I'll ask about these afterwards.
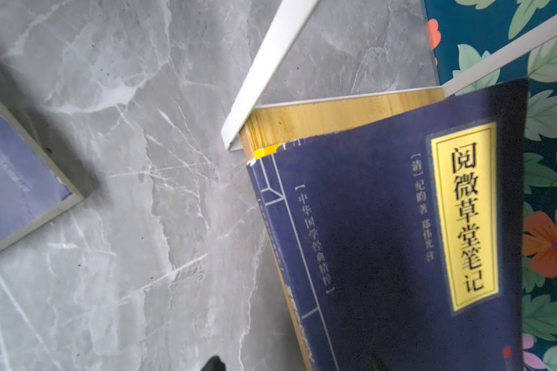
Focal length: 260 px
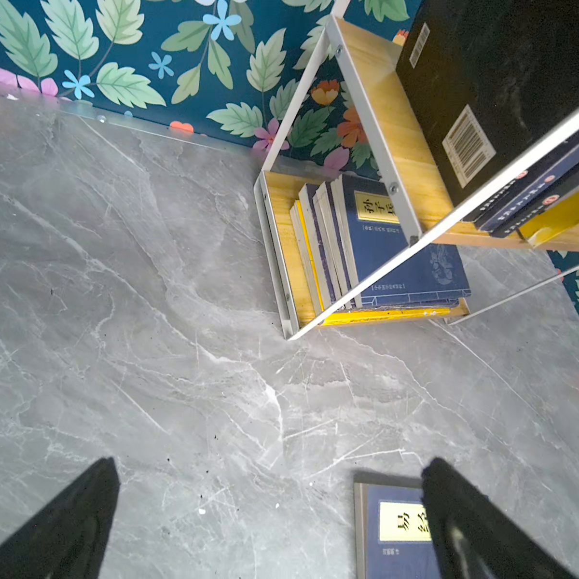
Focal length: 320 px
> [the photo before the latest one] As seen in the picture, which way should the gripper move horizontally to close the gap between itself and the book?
right
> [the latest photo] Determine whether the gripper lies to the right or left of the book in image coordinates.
left
